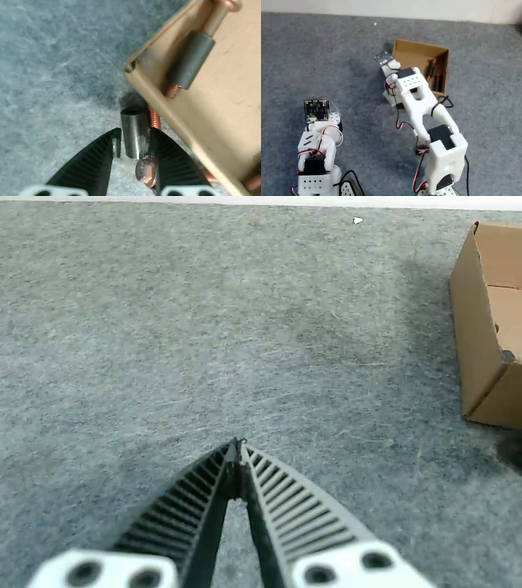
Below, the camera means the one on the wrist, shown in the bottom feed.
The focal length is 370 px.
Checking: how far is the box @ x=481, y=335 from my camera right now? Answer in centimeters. Estimated at 22.0 cm.
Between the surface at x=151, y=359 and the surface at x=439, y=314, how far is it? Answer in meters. It comes to 0.221 m.
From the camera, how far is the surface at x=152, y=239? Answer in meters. 0.365 m from the camera.
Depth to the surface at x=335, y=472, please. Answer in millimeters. I'd estimate 204 mm.
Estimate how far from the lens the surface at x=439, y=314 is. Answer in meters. The camera is 0.286 m from the surface at x=439, y=314.
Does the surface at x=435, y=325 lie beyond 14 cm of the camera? yes
